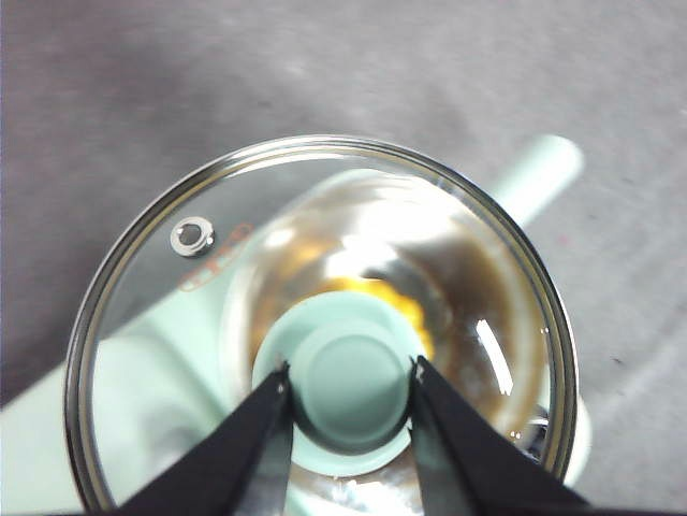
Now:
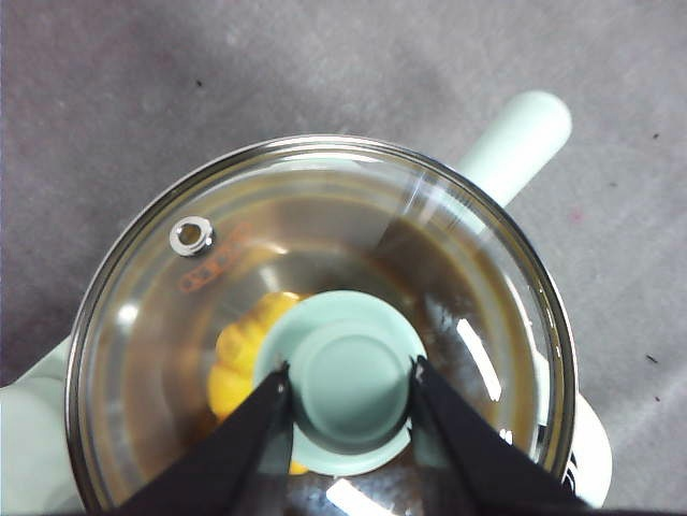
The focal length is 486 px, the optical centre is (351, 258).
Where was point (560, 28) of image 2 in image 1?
[557, 87]
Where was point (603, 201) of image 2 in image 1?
[585, 230]
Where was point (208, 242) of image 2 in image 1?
moved
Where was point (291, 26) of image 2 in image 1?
[343, 63]
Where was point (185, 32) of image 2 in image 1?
[255, 60]
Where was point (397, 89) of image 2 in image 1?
[426, 124]
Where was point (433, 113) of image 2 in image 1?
[453, 146]
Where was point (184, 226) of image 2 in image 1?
moved
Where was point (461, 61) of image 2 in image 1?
[477, 106]
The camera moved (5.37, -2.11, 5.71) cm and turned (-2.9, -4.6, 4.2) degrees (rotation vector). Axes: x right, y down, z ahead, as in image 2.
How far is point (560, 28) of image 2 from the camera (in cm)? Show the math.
Match in image 1: (557, 87)
Lens distortion: small
Without the rotation = (557, 87) rotated by (2.9, 4.6, -4.2) degrees = (595, 35)
Shift in x = 595 − 560 = 35 px
Pixels from centre = 595 − 351 = 244 px
Depth = (focal length × move right − pixels from centre × move ahead) / shift = (486 × 5.37 − 244 × 5.71) / 35 = (2609.82 − 1393.24) / 35 = 1216.58 / 35 = 34.8 cm
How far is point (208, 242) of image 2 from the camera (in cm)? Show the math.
Match in image 1: it moved, so can't triangulate
Depth ≈ 15.2 cm
